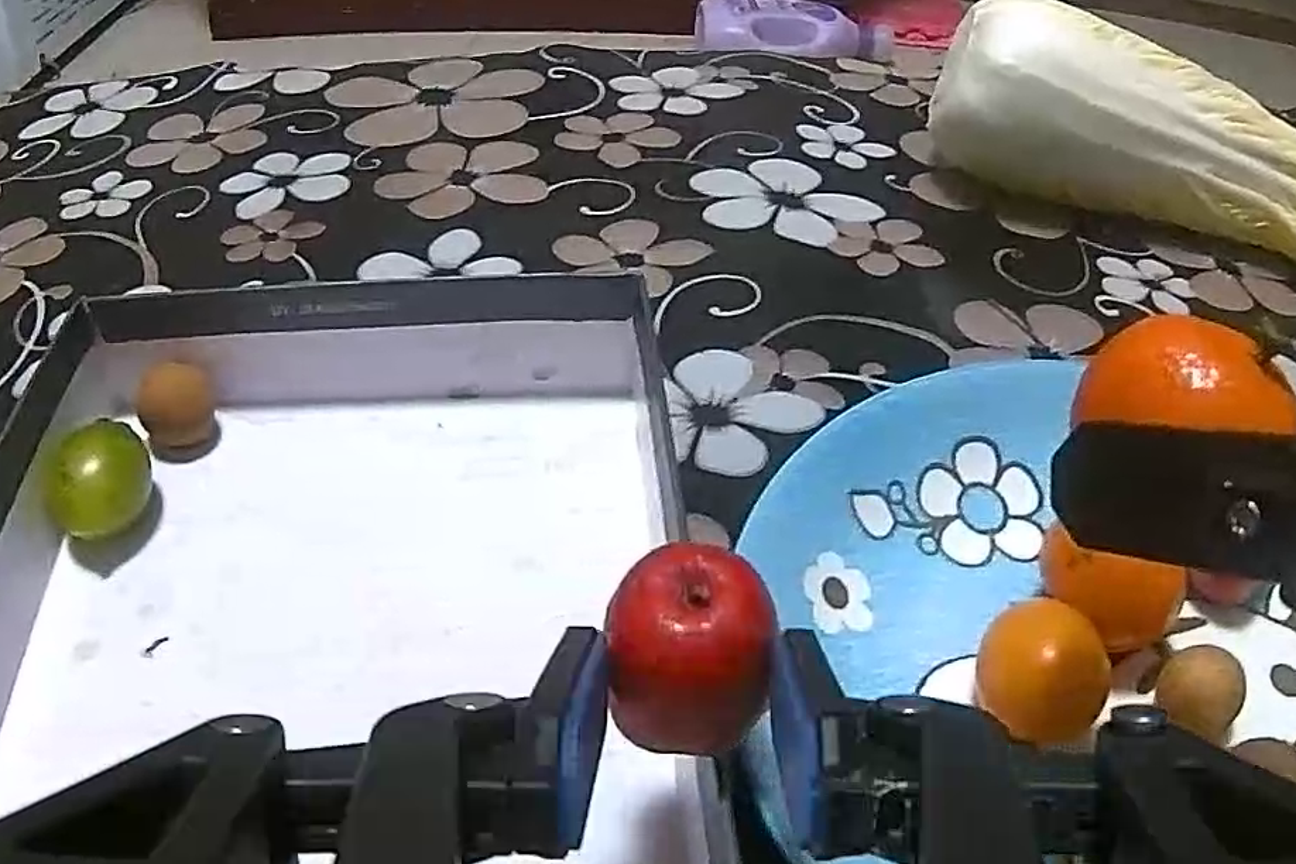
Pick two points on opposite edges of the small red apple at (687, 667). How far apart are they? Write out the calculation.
Real size: about 3.2 cm
Edges: (683, 753), (695, 544)
Size in pixels = sqrt((695 - 683)^2 + (753 - 544)^2) = 209 px
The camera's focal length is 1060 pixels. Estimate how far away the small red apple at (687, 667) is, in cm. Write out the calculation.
Distance = focal length * real size / size in pixels = 1060 * 3.2 / 209 = 16.2 cm
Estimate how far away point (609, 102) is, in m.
0.49
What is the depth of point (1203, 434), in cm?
12.5
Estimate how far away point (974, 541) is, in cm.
27.8
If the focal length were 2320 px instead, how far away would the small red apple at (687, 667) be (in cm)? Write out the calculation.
Distance = focal length * real size / size in pixels = 2320 * 3.2 / 209 = 35.5 cm
